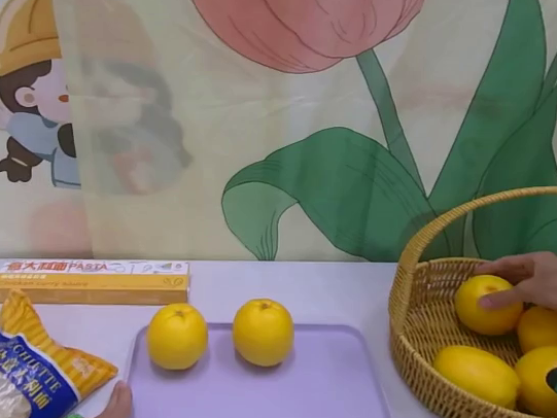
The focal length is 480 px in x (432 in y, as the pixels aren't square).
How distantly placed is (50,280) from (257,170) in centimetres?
34.5

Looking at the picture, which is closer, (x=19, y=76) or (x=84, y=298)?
(x=19, y=76)

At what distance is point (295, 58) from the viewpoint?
0.59 metres

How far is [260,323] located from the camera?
59.3cm

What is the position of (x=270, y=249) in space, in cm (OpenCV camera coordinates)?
(-1.6, 7.2, 80.5)

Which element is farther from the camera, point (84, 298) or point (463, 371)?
point (84, 298)

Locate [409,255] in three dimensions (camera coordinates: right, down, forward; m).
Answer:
(0.137, 0.054, 0.552)

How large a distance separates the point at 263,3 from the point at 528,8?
0.32 meters

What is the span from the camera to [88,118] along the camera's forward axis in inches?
24.53

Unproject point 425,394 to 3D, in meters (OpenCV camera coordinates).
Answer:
(0.159, 0.227, 0.596)

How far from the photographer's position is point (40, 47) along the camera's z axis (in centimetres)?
55.9

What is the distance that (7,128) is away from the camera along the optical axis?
61.7cm

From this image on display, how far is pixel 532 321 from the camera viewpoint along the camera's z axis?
65.0 centimetres

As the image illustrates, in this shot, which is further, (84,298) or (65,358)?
(84,298)

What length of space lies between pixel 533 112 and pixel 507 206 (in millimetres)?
177

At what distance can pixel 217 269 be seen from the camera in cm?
77.0

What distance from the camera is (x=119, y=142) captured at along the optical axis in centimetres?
64.1

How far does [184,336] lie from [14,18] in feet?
1.55

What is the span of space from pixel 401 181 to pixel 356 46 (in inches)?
9.95

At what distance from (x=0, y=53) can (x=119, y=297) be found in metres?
0.40

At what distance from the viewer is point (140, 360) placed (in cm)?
61.7
